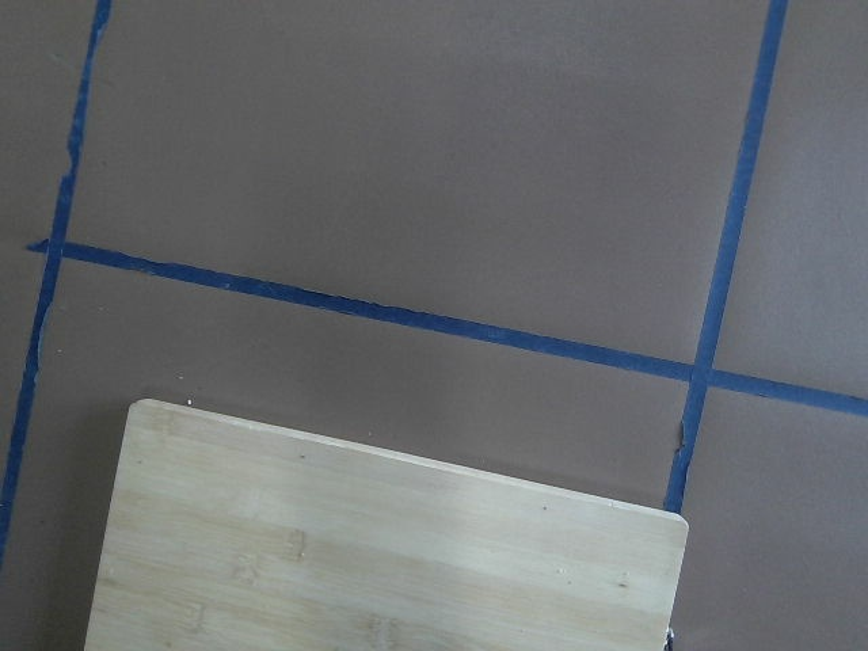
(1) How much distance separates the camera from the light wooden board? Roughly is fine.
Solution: 37 cm
